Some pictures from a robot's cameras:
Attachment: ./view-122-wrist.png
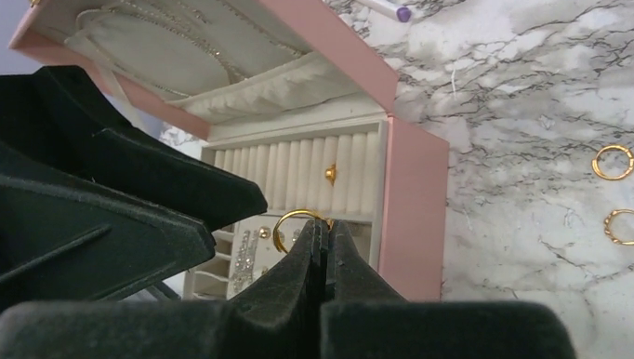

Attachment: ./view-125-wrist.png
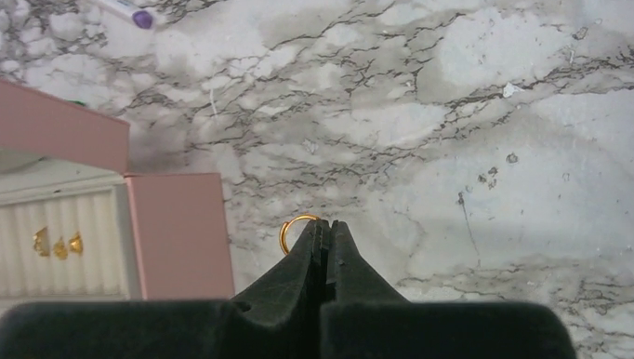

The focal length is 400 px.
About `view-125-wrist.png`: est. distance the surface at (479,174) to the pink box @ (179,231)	177 millimeters
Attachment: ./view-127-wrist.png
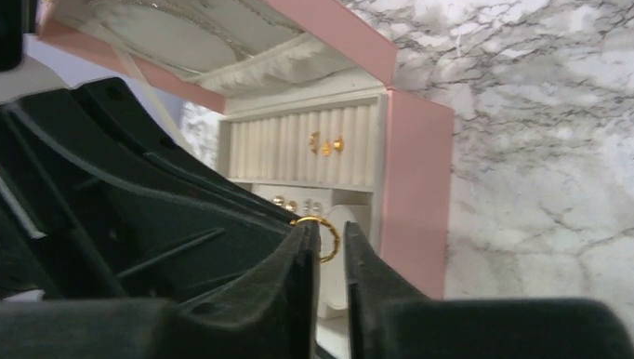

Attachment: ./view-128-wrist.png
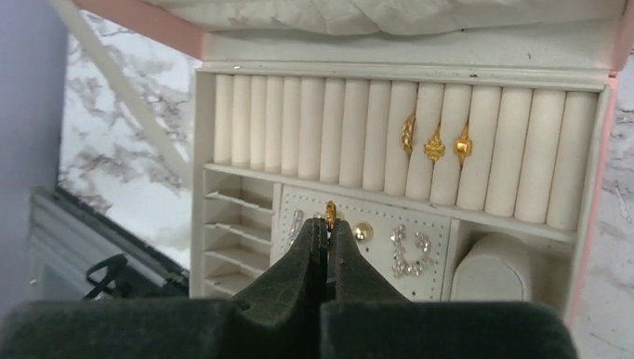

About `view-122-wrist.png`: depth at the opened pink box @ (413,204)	269 millimeters
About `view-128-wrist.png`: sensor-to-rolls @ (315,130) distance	233 millimeters
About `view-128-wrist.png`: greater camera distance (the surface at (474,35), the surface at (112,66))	The surface at (112,66)
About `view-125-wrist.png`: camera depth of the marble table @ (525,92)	210 millimeters
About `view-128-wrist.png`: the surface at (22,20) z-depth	496 millimeters
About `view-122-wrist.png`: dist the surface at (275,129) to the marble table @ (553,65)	211 millimeters
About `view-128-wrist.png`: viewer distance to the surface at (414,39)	183 millimeters
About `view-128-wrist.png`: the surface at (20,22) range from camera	496 millimeters
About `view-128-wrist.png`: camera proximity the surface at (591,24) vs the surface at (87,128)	The surface at (591,24)
